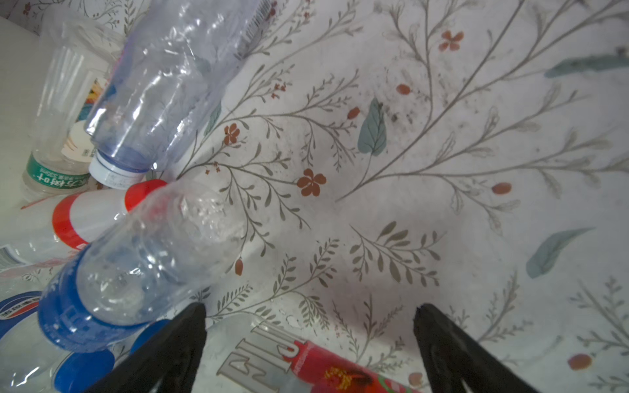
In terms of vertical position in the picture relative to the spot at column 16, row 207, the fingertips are further down.
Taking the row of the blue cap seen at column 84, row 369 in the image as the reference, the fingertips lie above it.
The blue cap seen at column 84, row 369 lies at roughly 7 inches from the camera.
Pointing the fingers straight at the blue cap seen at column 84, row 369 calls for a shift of 7 inches left and 4 inches down.
